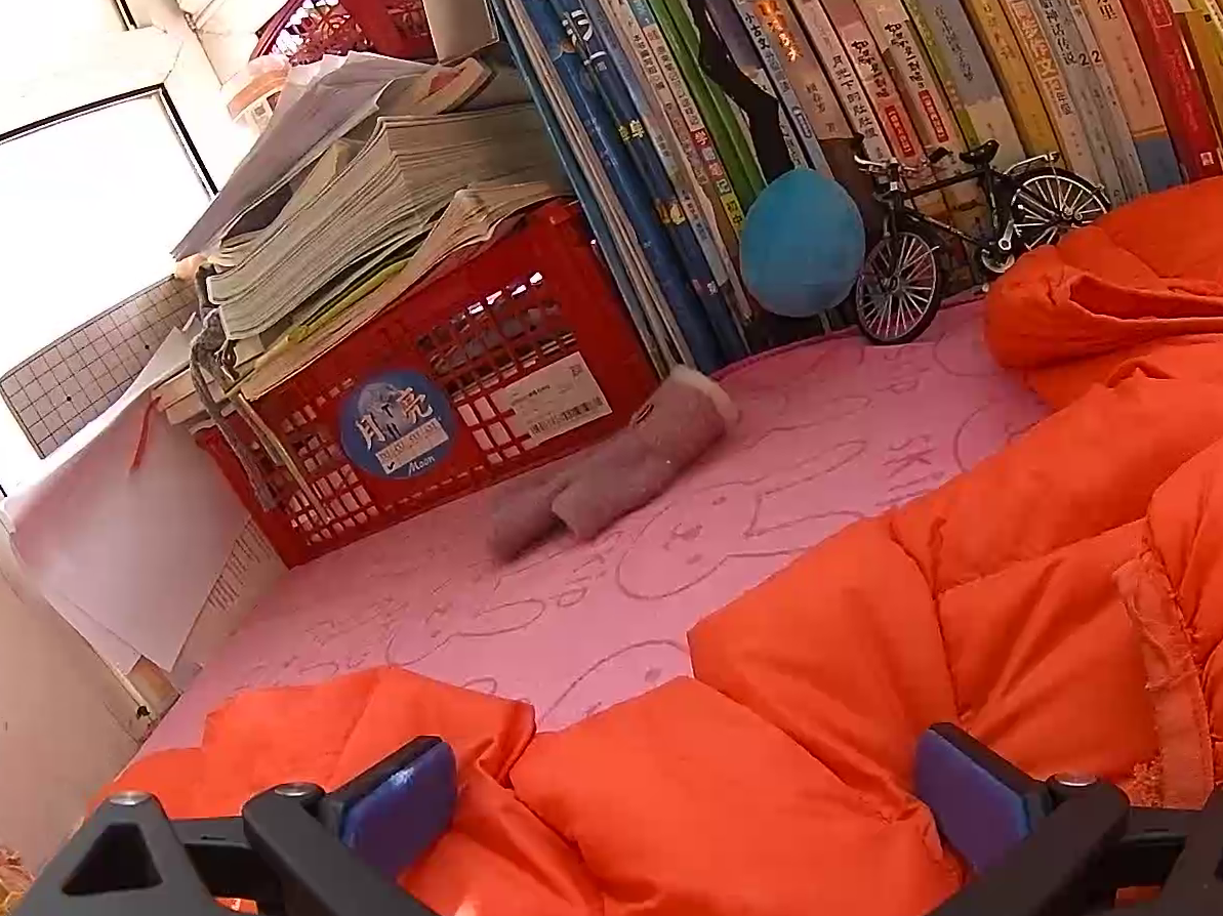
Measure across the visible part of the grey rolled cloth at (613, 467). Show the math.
Real size: about 13.3 cm
Edge pixels: (489, 551), (726, 392)
Size in pixels = sqrt((726 - 489)^2 + (551 - 392)^2) = 285 px
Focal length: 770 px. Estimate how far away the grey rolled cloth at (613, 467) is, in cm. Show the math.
Depth = focal length * real size / size in pixels = 770 * 13.3 / 285 = 35.9 cm
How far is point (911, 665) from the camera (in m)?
0.151
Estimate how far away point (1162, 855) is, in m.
0.079
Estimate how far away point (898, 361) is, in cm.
35.0
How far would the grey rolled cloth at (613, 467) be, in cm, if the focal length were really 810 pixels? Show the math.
Depth = focal length * real size / size in pixels = 810 * 13.3 / 285 = 37.8 cm
